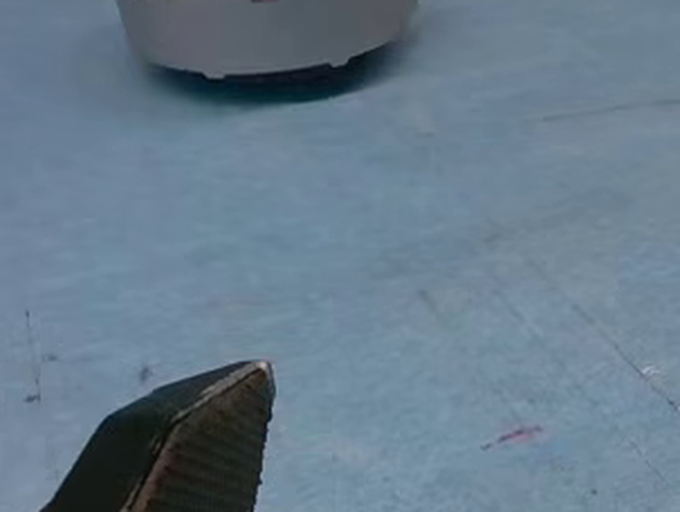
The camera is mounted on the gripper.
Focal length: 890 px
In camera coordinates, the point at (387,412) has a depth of 6.5 inches.
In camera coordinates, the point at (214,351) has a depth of 7.2 inches.
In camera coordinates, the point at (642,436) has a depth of 6.0 inches.
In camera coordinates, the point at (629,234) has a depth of 7.9 inches.
